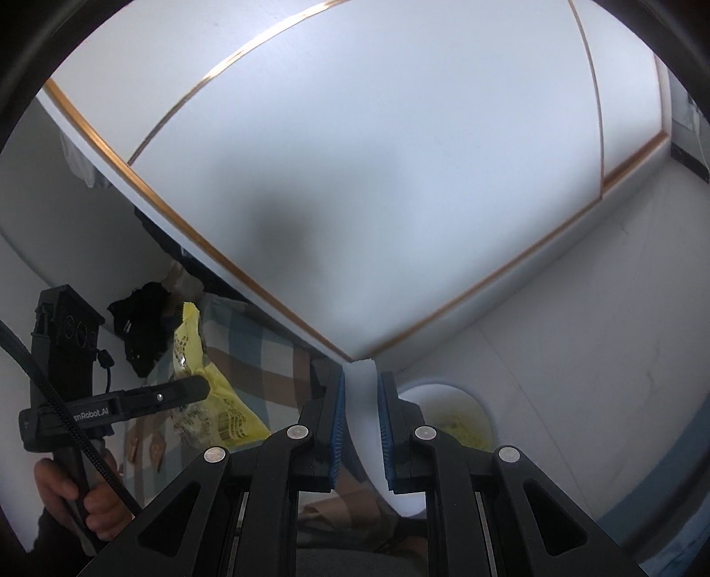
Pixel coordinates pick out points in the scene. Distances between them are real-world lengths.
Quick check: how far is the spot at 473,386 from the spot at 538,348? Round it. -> 18 cm
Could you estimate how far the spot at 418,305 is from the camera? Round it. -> 53 cm
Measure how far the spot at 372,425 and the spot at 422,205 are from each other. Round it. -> 34 cm
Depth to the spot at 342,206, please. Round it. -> 34 cm
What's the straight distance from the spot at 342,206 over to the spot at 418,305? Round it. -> 26 cm
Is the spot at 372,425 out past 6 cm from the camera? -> yes
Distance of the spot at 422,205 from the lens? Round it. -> 38 cm
